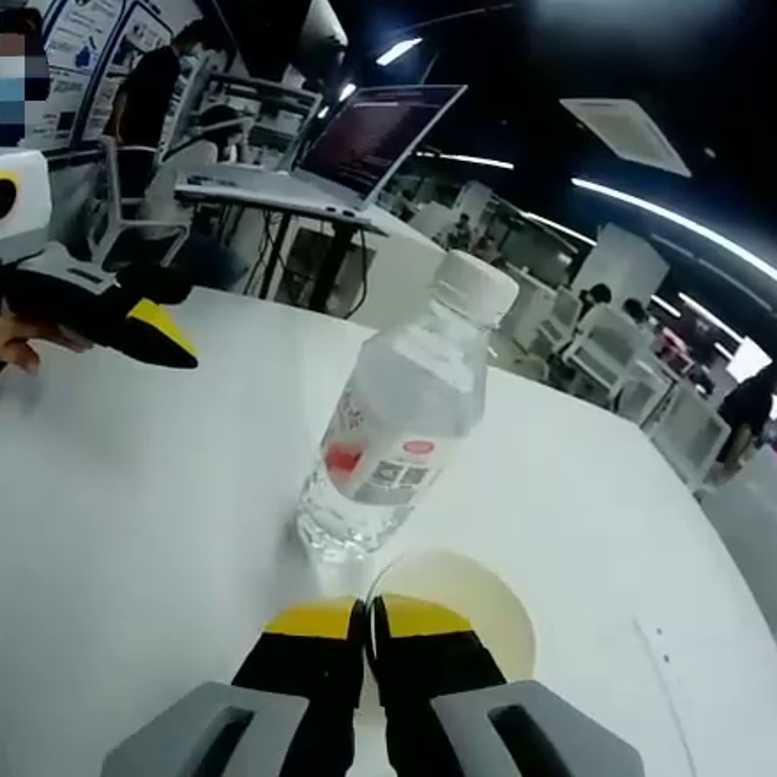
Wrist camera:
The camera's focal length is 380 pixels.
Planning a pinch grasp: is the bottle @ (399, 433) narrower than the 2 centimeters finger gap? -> No
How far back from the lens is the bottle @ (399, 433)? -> 14.7 centimeters
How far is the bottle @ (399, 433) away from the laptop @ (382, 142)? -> 48.2 centimeters
